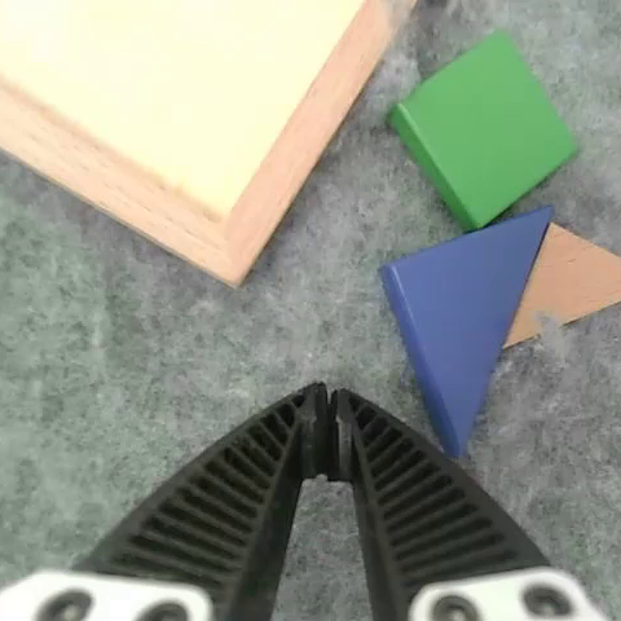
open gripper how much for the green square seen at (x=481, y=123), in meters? The green square seen at (x=481, y=123): about 0.036 m.
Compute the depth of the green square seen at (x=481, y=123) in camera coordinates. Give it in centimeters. That's 14.3 cm.
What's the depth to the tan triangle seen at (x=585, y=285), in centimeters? I'd estimate 14.7 cm.
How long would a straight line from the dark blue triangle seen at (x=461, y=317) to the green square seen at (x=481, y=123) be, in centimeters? My estimate is 4.8 cm.
